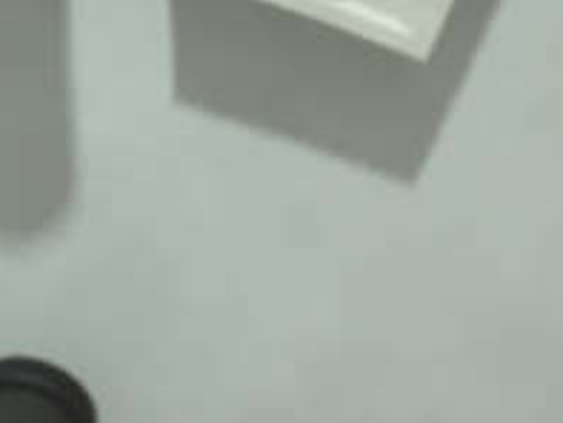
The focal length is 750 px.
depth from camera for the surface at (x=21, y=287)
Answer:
41.8 cm
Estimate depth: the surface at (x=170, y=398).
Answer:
45.4 cm
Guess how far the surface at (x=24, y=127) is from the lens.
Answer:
37.7 cm
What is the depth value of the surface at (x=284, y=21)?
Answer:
35.8 cm
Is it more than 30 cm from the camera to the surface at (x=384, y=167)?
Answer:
yes
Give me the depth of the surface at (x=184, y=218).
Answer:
40.2 cm
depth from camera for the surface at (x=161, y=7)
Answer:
35.4 cm
